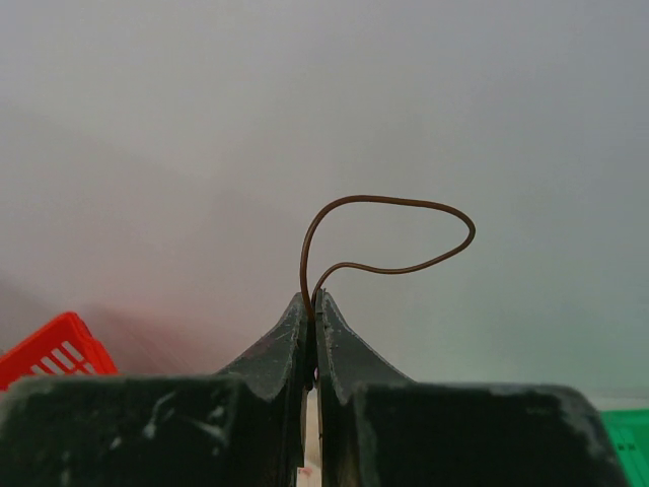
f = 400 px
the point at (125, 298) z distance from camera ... 55 cm.
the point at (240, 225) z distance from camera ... 41 cm.
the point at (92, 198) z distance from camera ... 42 cm.
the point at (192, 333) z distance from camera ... 58 cm.
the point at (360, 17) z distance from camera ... 26 cm.
